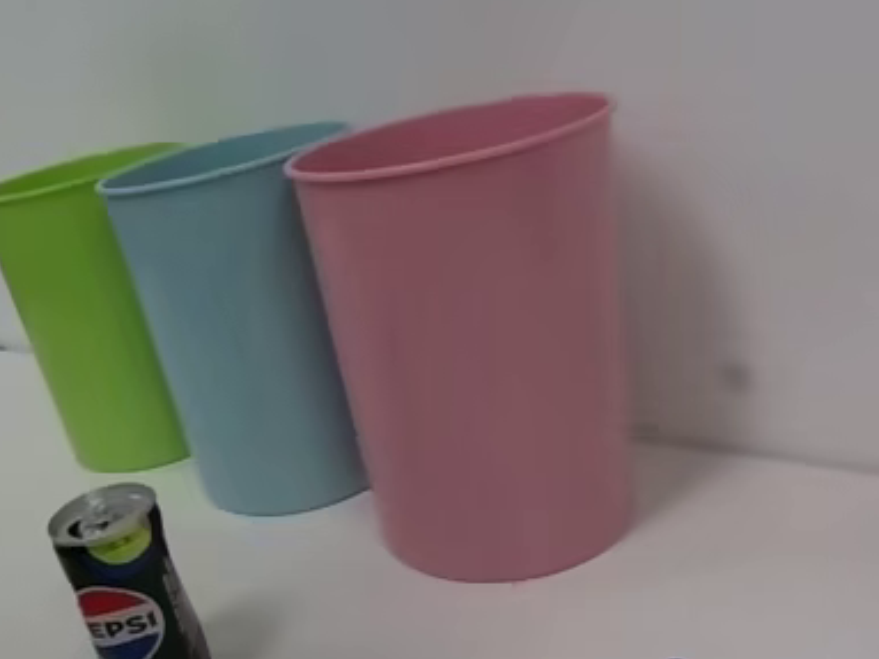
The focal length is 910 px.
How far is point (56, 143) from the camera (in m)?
0.846
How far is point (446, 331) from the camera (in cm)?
41.8
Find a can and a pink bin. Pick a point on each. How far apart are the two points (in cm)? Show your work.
Can: pixel (122, 577), depth ≈ 40.9 cm
Pink bin: pixel (471, 301), depth ≈ 40.9 cm
Difference in the image plane ≈ 20.1 cm
Depth difference = 40.9 - 40.9 = 0.0 cm
Straight-line distance = √(difference in the image plane² + depth difference²) = √(20.1² + 0.0²) = 20.1 cm
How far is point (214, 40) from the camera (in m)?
0.661
